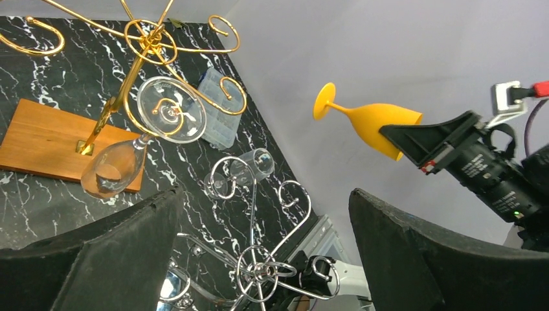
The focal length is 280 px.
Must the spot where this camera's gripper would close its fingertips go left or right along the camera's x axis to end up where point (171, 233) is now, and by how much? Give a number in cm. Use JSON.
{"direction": "left", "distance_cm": 4.4}

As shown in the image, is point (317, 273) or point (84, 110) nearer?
point (84, 110)

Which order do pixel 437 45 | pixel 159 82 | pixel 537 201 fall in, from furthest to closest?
pixel 437 45, pixel 537 201, pixel 159 82

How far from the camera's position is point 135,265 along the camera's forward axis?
97mm

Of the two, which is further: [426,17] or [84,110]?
[426,17]

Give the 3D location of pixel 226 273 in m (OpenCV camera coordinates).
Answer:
(-0.096, 0.259, 0.630)

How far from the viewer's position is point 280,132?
929mm

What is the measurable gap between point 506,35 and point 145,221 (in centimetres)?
74.0

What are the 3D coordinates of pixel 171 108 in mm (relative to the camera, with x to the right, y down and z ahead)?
(-94, -48, 269)

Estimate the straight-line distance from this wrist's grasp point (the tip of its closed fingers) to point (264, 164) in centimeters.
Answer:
43.8

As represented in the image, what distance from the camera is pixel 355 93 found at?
2.481ft

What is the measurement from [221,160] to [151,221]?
605mm

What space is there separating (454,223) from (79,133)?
2.924 ft

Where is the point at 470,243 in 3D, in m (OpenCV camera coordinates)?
(0.055, 0.023, 0.075)

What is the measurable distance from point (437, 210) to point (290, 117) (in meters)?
0.493

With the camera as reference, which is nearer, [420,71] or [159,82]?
[159,82]

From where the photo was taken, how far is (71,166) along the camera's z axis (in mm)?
473

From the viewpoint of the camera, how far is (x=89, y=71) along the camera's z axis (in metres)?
0.574

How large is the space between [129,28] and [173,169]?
1.216 ft

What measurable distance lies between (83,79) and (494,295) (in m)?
0.682

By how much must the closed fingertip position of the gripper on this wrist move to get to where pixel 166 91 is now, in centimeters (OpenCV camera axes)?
(-9.6, -8.1, 11.8)

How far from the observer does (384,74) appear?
702 mm

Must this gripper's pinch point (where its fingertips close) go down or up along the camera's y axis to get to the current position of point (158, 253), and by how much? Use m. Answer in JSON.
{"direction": "down", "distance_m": 0.022}

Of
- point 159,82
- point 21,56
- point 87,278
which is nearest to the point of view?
point 87,278

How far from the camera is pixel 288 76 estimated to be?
85.0 cm

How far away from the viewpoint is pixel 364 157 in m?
0.802

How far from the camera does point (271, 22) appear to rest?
2.702 ft
